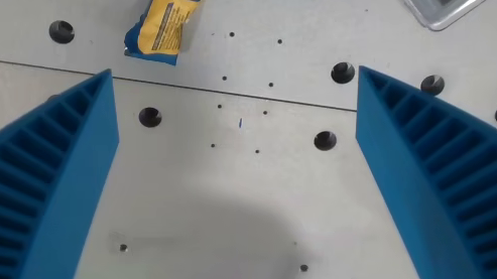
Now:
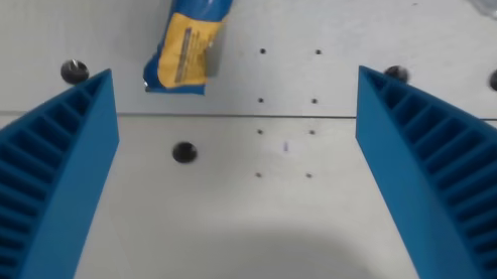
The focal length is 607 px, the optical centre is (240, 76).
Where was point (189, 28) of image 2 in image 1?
[171, 3]
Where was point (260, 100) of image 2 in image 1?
[224, 78]
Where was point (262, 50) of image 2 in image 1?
[231, 33]
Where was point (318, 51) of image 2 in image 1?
[279, 40]
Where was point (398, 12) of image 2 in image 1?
[352, 15]
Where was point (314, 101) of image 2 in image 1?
[270, 84]
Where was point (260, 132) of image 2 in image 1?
[220, 107]
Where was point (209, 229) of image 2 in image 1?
[163, 190]
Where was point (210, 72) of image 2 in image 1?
[183, 46]
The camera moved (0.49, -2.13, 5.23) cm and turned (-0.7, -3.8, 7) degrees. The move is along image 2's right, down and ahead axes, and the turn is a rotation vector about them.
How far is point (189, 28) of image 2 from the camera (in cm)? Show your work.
In image 1: (171, 3)
Lens distortion: small
With the camera's turn undone = (171, 3) rotated by (0.7, 3.8, -7) degrees = (203, 2)
Shift in y = 2 - 28 = -26 px
Pixels from centre = 2 - 76 = -74 px
Depth = (focal length · move down - pixels from centre · move ahead) / shift = (607 · (-2.13) - (-74) · 5.23) / (-26) = (-1292.91 - (-387.02)) / (-26) = -905.89 / (-26) = 34.8 cm
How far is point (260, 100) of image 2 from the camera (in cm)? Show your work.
In image 1: (224, 78)
Lens distortion: small
With the camera's turn undone = (224, 78) rotated by (0.7, 3.8, -7) degrees = (264, 70)
Shift in y = 70 - 100 = -30 px
Pixels from centre = 70 - 76 = -6 px
Depth = (focal length · move down - pixels from centre · move ahead) / shift = (607 · (-2.13) - (-6) · 5.23) / (-30) = (-1292.91 - (-31.38)) / (-30) = -1261.53 / (-30) = 42.1 cm
